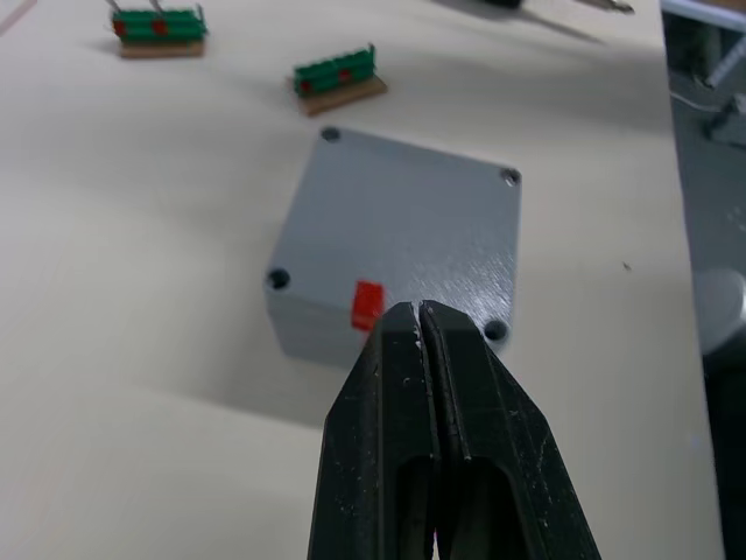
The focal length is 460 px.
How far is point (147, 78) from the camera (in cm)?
24.5
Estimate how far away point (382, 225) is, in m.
0.145
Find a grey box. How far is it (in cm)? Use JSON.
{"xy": [413, 221], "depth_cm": 14.7}
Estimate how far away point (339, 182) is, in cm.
15.2
